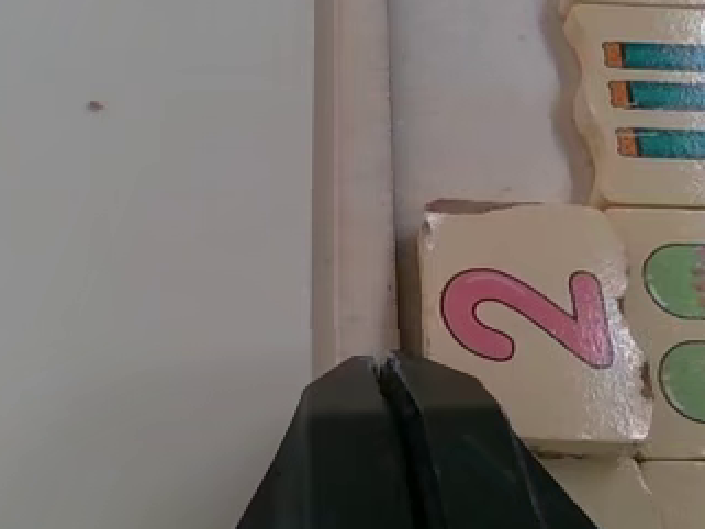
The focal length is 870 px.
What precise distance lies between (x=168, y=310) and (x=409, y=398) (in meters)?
0.041

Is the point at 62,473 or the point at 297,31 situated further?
the point at 297,31

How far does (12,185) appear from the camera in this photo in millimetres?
119

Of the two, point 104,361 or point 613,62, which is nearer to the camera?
point 104,361

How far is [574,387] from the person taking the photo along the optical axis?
0.110 m

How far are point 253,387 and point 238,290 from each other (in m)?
0.014

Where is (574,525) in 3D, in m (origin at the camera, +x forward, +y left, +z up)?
(0.069, -0.018, -0.021)

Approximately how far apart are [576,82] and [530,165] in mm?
17

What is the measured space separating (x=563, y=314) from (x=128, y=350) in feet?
0.186

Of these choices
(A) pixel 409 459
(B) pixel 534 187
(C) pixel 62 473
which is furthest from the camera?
(B) pixel 534 187

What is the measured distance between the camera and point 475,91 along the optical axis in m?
0.132

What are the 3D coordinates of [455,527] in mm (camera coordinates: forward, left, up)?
(67, -8, -20)

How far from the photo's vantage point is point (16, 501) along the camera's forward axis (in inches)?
3.98

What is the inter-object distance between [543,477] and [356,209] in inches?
2.18

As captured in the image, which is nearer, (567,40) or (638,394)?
(638,394)

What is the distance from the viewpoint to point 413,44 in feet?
0.442

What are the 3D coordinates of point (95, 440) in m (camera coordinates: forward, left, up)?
(0.105, 0.032, -0.022)

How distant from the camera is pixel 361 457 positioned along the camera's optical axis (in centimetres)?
7.5

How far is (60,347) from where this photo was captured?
4.33 inches

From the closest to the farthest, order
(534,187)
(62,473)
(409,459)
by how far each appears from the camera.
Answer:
(409,459), (62,473), (534,187)

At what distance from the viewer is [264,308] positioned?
0.377 ft

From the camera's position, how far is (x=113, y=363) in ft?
0.360

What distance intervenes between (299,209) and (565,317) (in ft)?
0.127
